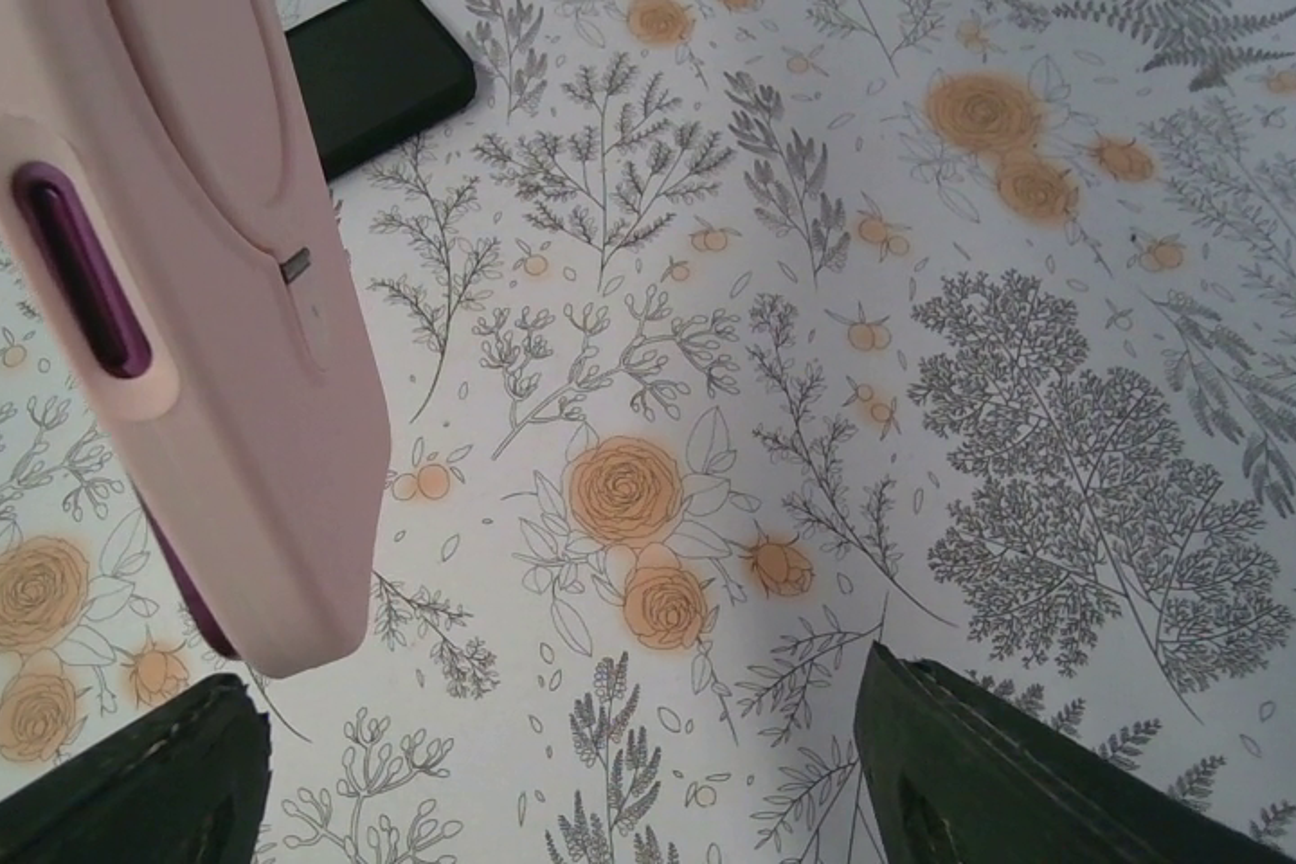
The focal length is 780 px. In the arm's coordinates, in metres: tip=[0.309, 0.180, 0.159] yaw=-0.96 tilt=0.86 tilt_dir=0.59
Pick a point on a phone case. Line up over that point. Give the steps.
Phone case: at (121, 103)
Where the gripper would land: (572, 752)
Gap right in the picture ≈ -0.041 m
Gap up in the picture ≈ 0.048 m
Picture right, in the arm's axes = (cos(yaw), sin(yaw)) = (cos(-0.96), sin(-0.96)) = (0.574, -0.819)
Picture up, in the arm's axes = (-sin(yaw), cos(yaw)) = (0.819, 0.574)
Move = gap right × picture right + gap up × picture up = -0.041 × (0.574, -0.819) + 0.048 × (0.819, 0.574) = (0.016, 0.061) m
New position = tip + move = (0.309, 0.180) + (0.016, 0.061) = (0.325, 0.241) m
Distance to move = √(0.016² + 0.061²) = 0.063 m
Lined up before the move (within 0.02 m)? 0.063 ≥ 0.02, so no
